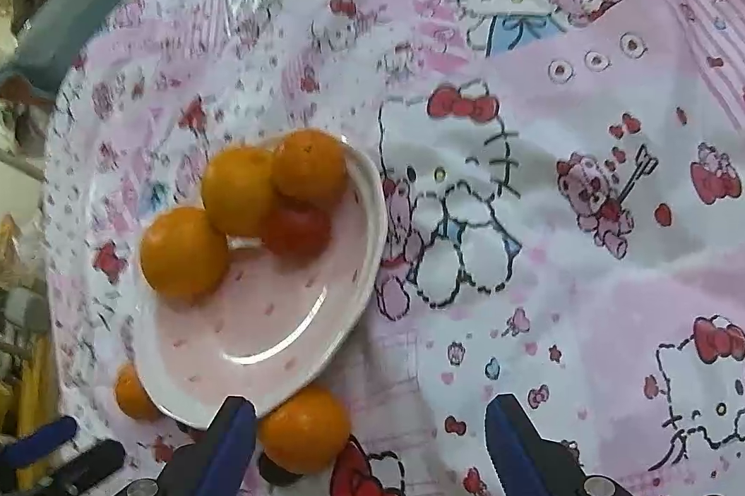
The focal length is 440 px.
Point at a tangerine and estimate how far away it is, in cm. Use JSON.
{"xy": [305, 427], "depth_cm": 18.8}
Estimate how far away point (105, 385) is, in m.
0.295
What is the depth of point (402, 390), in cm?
19.2
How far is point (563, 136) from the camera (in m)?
0.186
